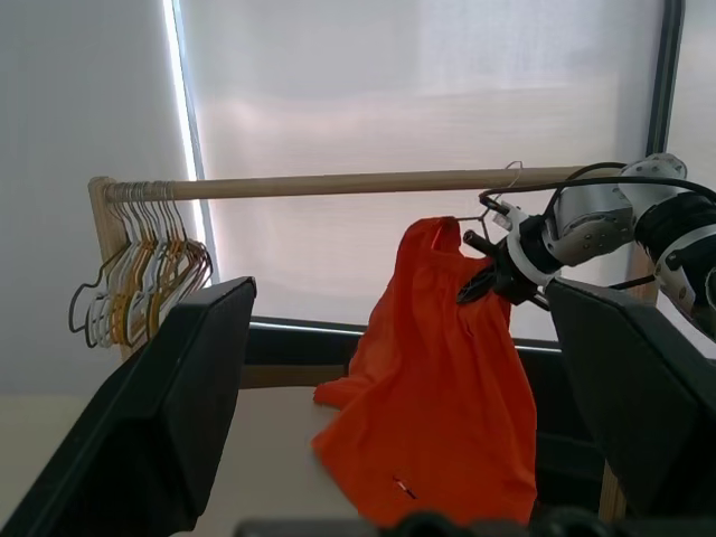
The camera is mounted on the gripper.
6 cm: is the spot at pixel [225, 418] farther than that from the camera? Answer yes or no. Yes.
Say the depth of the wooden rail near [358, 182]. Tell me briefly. Depth: 71.1 cm.
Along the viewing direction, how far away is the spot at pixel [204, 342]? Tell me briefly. The depth is 7.4 cm.
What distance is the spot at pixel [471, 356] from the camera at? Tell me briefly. 55.3 cm, roughly.
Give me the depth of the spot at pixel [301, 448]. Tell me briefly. Roughly 60.3 cm.
